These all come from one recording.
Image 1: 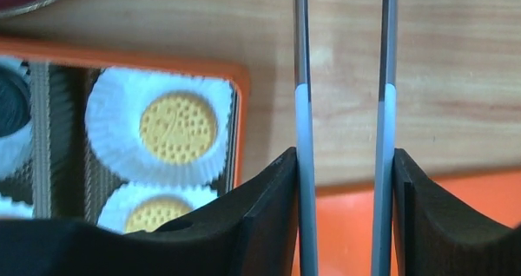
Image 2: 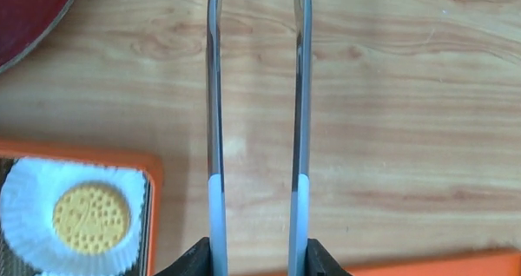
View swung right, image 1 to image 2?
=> Yes
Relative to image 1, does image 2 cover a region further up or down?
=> Up
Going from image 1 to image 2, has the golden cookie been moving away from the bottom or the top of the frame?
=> The top
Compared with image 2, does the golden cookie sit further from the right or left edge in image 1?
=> Left
